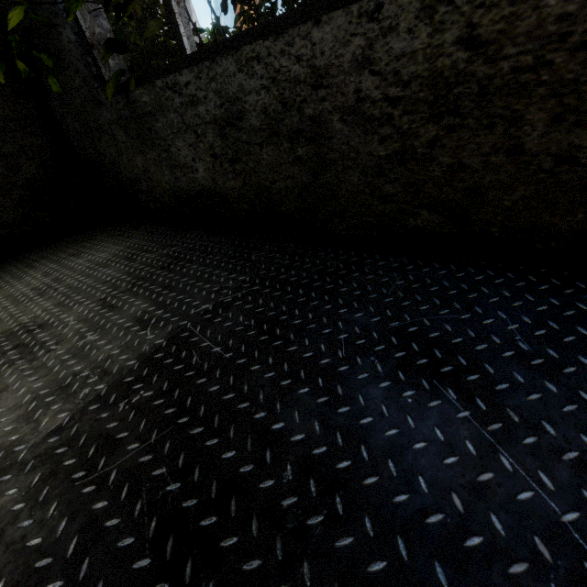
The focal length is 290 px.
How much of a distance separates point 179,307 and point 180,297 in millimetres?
92

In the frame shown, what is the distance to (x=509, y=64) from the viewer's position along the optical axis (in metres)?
0.86

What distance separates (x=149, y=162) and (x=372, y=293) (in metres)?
1.95

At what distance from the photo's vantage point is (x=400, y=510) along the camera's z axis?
1.92 ft

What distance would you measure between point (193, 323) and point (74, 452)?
561mm

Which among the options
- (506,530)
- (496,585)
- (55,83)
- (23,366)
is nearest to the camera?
(496,585)

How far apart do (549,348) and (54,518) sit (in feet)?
4.41

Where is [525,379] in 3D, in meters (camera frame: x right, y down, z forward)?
(0.60, 0.22, 0.76)

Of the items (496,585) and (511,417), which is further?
(511,417)

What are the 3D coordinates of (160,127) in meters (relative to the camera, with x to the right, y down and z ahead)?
(-0.86, -1.07, 1.88)

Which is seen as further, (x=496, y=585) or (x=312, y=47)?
(x=312, y=47)

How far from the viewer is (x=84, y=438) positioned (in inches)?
34.2

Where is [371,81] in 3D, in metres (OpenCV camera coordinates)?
(0.29, -0.78, 1.08)

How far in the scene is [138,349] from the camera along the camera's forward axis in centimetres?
117

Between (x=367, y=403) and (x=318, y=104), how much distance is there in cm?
118

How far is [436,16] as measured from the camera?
2.92 ft

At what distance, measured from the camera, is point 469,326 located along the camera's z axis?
94cm

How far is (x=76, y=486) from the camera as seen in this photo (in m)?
0.75

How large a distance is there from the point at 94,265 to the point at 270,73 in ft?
5.46

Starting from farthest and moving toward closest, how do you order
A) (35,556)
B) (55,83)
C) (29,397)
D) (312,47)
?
(55,83) → (312,47) → (29,397) → (35,556)

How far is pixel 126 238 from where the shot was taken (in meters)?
2.42

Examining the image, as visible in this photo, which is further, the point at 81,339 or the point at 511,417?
the point at 81,339

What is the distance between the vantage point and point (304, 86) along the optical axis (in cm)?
123
